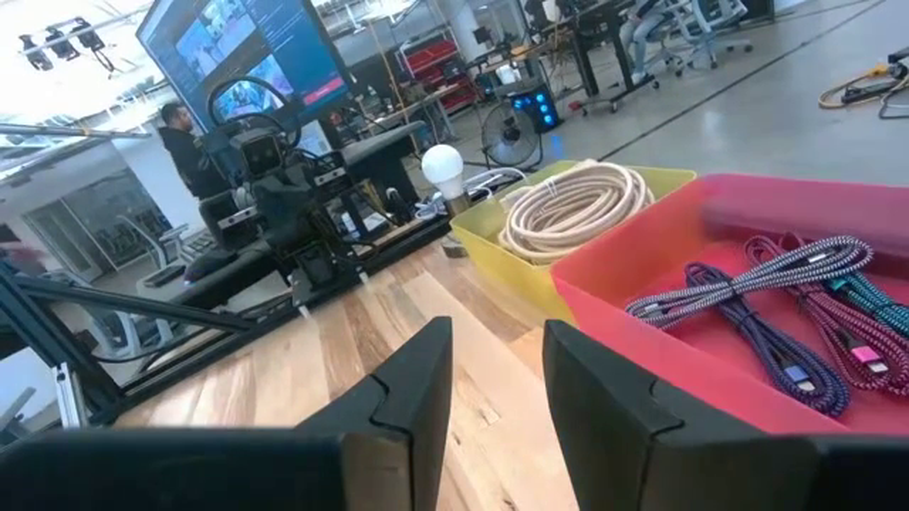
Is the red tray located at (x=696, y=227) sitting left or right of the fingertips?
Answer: right
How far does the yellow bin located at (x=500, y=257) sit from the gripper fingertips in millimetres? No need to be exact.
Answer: 369 mm
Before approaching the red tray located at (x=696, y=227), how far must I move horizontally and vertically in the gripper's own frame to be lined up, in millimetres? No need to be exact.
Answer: right: 207 mm, down: 65 mm
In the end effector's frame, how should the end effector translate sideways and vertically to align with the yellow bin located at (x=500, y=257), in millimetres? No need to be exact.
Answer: right: 33 mm, down: 110 mm
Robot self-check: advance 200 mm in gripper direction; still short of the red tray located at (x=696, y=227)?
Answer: yes
